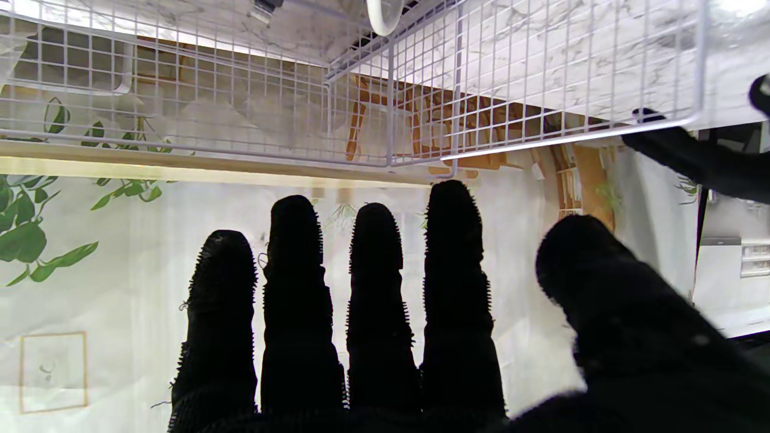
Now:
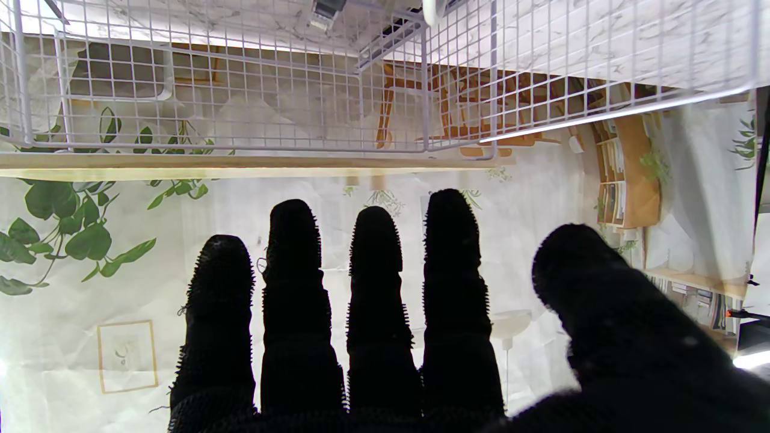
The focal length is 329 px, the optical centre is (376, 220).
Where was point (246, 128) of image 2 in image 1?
[209, 131]
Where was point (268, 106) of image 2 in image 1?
[235, 110]
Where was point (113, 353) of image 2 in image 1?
[37, 368]
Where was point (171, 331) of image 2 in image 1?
[107, 345]
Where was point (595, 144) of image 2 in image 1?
[555, 172]
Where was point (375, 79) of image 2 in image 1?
[351, 91]
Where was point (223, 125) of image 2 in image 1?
[186, 125]
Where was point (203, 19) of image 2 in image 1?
[164, 13]
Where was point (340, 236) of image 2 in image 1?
hidden
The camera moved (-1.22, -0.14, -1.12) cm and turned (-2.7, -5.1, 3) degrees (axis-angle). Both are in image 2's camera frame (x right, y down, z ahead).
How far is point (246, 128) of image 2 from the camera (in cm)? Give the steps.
Match in image 1: (209, 131)
Lens distortion: small
With the camera's turn undone = (209, 131) rotated by (2.7, 5.1, -3) degrees = (238, 126)
Shift in x = 238 - 246 = -8 px, too small to triangulate
Depth: about 65.7 cm
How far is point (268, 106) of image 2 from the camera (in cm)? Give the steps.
Match in image 1: (235, 110)
Lens distortion: small
With the camera's turn undone = (235, 110) rotated by (2.7, 5.1, -3) degrees = (261, 103)
Shift in x = 261 - 268 = -7 px, too small to triangulate
Depth: about 66.9 cm
